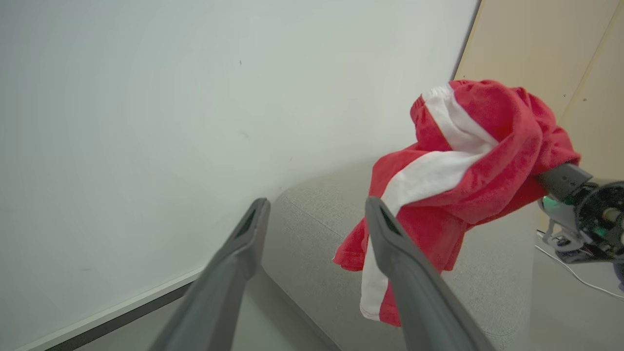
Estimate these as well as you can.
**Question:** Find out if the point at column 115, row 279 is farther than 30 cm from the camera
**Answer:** Yes.

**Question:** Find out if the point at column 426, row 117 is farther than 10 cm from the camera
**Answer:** Yes.

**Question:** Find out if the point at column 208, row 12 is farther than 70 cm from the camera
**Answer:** No.

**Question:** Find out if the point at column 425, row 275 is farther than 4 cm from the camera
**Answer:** Yes.

